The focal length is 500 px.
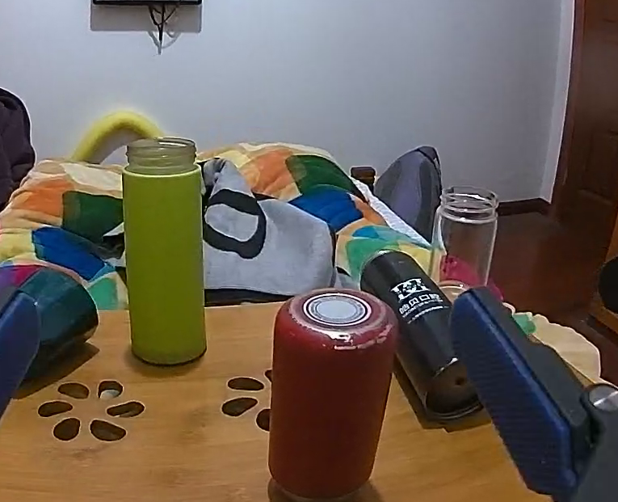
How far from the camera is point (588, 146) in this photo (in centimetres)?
228.5

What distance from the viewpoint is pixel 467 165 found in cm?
238.8

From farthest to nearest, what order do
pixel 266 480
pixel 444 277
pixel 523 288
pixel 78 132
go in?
pixel 523 288
pixel 78 132
pixel 444 277
pixel 266 480

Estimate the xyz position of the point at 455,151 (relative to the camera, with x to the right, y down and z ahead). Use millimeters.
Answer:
(722, -460, 2327)

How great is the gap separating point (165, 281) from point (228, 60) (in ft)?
5.32

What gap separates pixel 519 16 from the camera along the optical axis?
84.56 inches

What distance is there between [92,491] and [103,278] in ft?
1.50

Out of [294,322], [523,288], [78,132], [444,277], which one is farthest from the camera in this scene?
[523,288]

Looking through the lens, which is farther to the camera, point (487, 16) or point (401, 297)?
point (487, 16)

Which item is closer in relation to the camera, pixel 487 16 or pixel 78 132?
pixel 78 132

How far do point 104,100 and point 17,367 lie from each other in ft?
6.08

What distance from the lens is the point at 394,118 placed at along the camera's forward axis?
2.14 m

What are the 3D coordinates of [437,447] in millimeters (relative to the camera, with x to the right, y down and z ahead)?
(92, 141, 324)

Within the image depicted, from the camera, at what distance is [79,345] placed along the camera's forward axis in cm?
40.6

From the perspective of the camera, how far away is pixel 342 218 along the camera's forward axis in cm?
99.8

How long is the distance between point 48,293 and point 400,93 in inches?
78.02

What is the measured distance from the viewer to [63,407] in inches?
12.84

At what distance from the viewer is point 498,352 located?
0.10m

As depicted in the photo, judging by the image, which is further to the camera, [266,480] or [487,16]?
[487,16]

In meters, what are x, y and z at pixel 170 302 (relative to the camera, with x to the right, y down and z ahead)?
(-0.107, 0.043, 0.381)

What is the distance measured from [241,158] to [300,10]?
3.102ft

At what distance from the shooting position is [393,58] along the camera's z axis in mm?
2014

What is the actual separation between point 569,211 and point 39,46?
2.70 m
